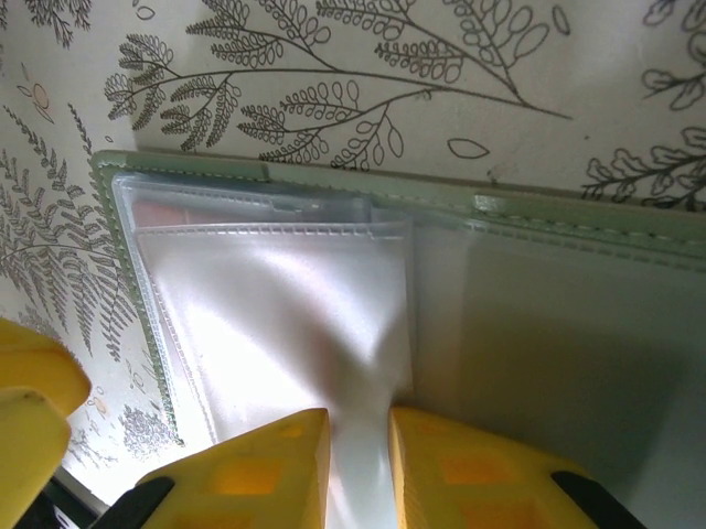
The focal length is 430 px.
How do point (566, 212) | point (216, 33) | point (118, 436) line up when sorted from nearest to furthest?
1. point (566, 212)
2. point (216, 33)
3. point (118, 436)

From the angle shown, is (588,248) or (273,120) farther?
(273,120)

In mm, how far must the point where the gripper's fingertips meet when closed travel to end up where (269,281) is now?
38

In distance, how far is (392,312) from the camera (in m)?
0.08

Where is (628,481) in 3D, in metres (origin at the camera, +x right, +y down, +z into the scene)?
(0.047, 0.037, 0.073)

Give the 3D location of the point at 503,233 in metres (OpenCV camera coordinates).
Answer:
(0.023, -0.005, 0.068)

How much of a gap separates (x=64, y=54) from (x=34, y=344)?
0.08 meters

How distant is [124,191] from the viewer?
0.12m

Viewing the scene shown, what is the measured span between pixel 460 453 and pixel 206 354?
80 millimetres

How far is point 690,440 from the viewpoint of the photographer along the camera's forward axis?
0.212 ft

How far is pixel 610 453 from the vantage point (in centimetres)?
7.3

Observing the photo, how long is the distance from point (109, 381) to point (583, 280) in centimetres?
19.5

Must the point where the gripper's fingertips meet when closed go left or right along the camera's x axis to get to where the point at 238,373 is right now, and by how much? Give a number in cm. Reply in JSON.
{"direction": "left", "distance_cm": 3.4}

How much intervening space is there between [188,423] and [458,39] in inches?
6.02

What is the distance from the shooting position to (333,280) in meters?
0.09

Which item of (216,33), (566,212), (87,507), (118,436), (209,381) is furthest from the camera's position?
(87,507)

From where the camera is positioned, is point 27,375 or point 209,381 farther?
point 209,381

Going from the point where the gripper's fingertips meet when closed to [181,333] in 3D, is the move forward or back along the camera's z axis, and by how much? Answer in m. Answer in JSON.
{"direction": "forward", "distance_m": 0.033}

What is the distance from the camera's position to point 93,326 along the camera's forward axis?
0.17m

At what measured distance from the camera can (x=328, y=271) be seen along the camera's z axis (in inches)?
3.39

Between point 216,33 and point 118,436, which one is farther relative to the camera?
point 118,436

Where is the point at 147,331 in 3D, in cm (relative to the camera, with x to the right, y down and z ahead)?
(-7.2, 2.3, 14.8)

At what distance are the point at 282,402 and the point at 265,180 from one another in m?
0.06

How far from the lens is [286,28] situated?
0.250 feet

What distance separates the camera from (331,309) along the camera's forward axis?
90 millimetres

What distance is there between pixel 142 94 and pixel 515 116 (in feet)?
0.29

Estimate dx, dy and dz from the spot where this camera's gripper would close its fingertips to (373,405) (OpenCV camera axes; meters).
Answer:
(0.003, -0.004, 0.003)
